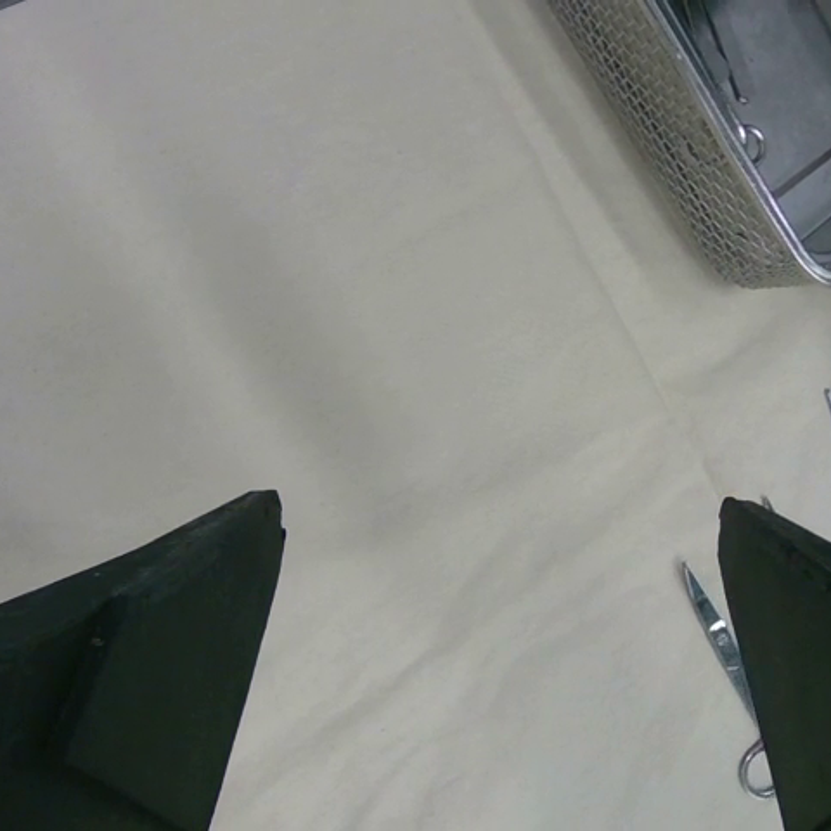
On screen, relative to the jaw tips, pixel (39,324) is higher.
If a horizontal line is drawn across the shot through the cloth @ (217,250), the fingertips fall below it.
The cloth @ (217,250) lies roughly 201 mm from the fingertips.
